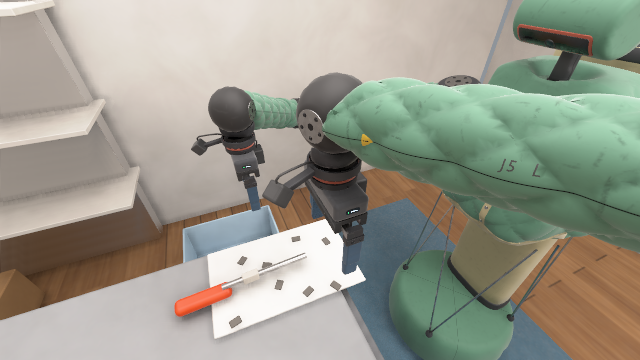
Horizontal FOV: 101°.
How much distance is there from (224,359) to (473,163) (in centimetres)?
61.9

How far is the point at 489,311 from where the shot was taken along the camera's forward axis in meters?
1.15

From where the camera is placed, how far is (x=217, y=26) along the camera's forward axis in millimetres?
1343

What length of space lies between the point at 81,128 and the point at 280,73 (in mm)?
994

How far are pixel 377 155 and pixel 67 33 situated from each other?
1.58m

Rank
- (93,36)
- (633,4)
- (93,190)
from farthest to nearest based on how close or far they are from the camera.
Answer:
(93,190) → (93,36) → (633,4)

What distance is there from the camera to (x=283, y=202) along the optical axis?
0.30m

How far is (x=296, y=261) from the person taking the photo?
701 millimetres

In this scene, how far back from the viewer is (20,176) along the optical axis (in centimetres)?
127.6

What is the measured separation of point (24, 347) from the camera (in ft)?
1.89

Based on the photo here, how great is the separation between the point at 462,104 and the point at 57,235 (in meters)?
2.10

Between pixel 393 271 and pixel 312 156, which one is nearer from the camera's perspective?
pixel 312 156

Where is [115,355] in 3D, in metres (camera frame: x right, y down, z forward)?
(-0.434, 0.372, 0.563)

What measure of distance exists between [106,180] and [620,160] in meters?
1.84

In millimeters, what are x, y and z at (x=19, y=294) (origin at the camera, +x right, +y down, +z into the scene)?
(-1487, 567, 1315)

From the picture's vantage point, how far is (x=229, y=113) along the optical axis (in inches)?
19.21

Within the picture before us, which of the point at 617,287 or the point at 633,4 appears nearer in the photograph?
the point at 633,4

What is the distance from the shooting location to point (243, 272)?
70.8 cm

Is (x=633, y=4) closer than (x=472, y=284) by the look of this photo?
Yes

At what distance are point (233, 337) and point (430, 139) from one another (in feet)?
2.00

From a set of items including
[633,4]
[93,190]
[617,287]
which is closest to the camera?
[633,4]

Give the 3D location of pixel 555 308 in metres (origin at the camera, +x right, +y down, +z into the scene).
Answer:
(1.234, 0.673, 1.392)

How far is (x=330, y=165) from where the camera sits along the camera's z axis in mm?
302
